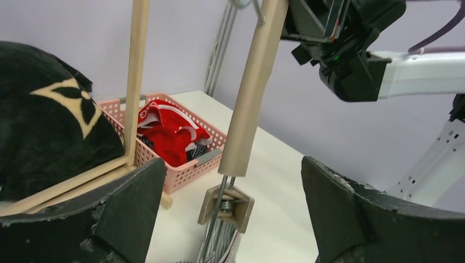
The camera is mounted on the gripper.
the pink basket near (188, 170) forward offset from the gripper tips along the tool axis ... 18.1 centimetres.
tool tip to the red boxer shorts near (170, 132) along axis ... 26.3 centimetres.
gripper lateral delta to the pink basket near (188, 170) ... 9.9 centimetres to the left.
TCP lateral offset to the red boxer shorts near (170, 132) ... 14.5 centimetres to the left.
